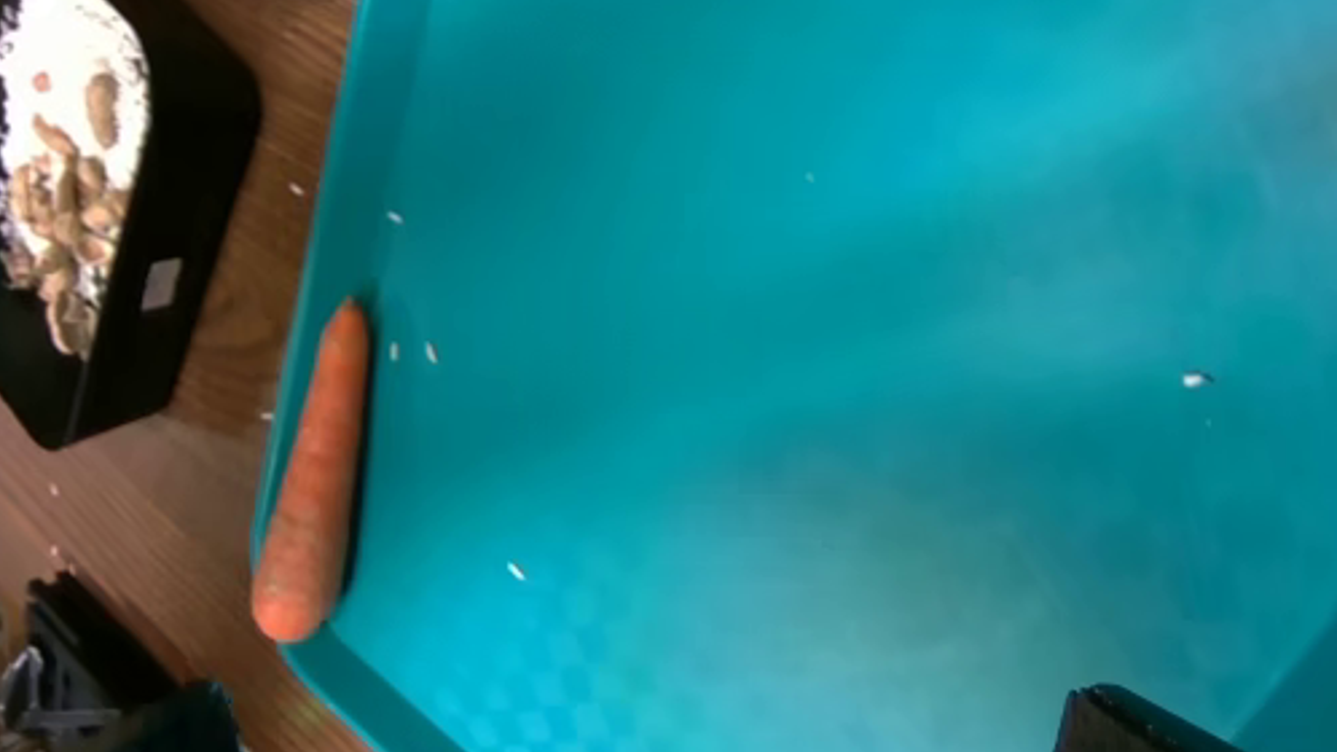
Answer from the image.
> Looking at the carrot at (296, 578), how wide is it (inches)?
It's about 1 inch across.
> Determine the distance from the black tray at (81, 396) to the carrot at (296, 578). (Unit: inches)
It's about 5 inches.
